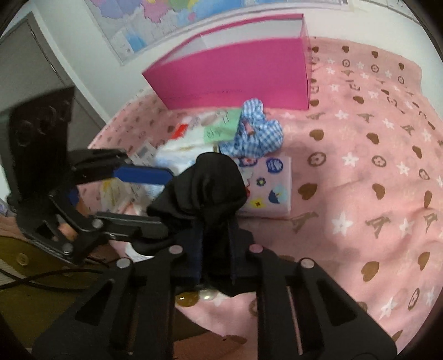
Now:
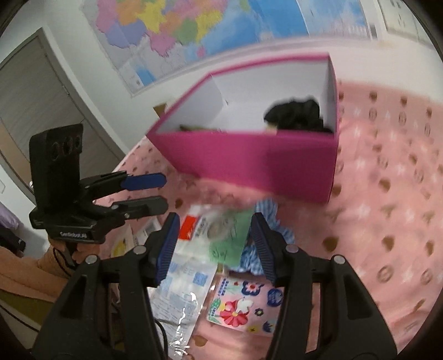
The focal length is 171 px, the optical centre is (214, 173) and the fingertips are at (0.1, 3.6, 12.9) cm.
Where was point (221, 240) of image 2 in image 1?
[215, 124]
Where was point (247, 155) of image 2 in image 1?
[232, 66]
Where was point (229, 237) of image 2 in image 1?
[222, 122]
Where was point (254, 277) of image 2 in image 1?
[249, 156]
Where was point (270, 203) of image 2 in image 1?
[256, 100]
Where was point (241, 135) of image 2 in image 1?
[227, 46]
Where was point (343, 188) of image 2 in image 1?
[320, 101]
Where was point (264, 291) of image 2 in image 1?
[261, 161]
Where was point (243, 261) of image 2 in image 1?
[237, 144]
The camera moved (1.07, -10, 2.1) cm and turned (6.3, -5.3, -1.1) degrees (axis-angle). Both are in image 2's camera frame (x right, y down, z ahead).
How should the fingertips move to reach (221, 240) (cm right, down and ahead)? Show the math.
Match in image 1: (215, 124)
Lens distortion: small
Without the rotation = (215, 124) rotated by (-6.3, 5.3, 1.1) degrees = (231, 144)
Parallax in y = 144 - 240 = -96 px
Pixels from centre = 144 - 173 = -29 px
Depth = (focal length * move down - pixels from centre * move ahead) / parallax = (171 * (-10) - (-29) * 2.1) / (-96) = (-1710 - (-60.9)) / (-96) = -1649.1 / (-96) = 17.2 cm
Right of the camera ~ 0.7 cm
Down from the camera ~ 7.1 cm
Offset = (right, down, depth) - fingertips = (0.7, 7.1, 17.2) - (0.1, 3.6, 12.9) = (0.6, 3.5, 4.3) cm
If I closed now, would that point be between the fingertips? no
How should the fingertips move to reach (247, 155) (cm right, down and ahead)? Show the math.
Match in image 1: (232, 66)
Lens distortion: too large to triangulate
Estimated depth ~ 18.1 cm
Right of the camera = (x - centre x) * depth / focal length = (247 - 214) * 18.1 / 171 = 3.5 cm
Down from the camera = (y - centre y) * depth / focal length = (155 - 173) * 18.1 / 171 = -1.9 cm
Offset = (right, down, depth) - fingertips = (3.5, -1.9, 18.1) - (0.1, 3.6, 12.9) = (3.4, -5.5, 5.2) cm
If I closed now, would that point be between the fingertips? no
